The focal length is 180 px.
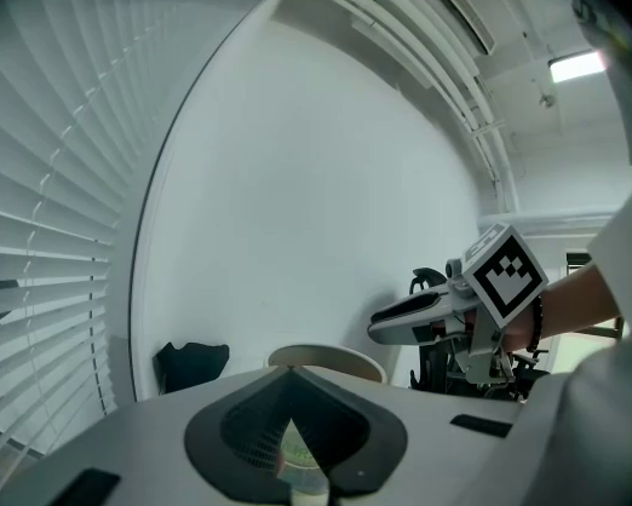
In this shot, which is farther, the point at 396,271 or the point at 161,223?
the point at 396,271

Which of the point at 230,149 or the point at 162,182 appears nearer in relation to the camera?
the point at 162,182

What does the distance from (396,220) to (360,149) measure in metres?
0.436

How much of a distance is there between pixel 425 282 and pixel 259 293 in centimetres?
70.6

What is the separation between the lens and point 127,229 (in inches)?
7.38

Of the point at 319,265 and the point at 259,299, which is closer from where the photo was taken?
the point at 259,299

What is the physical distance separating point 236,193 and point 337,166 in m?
0.480

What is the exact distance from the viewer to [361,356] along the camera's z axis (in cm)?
28.2

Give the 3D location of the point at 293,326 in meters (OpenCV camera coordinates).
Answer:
(-0.081, 0.273, 0.640)

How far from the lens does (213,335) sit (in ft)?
1.591

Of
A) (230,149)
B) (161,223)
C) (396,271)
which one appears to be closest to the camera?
(161,223)

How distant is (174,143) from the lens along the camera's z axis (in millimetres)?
249

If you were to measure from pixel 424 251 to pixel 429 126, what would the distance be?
1.375 m

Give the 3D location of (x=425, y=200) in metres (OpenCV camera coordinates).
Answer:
(0.802, -0.396, 1.251)

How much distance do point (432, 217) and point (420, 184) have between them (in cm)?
26.1

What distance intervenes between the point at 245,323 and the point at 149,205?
0.458 metres

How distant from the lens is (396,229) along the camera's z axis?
1.012 meters

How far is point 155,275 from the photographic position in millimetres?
409

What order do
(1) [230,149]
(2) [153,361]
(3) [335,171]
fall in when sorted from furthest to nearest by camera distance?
(3) [335,171], (1) [230,149], (2) [153,361]

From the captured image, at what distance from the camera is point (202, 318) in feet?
1.554

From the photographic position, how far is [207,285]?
496mm

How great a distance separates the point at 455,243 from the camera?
1.545 meters

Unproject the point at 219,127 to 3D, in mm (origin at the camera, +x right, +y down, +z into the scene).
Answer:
(-332, -466, 550)
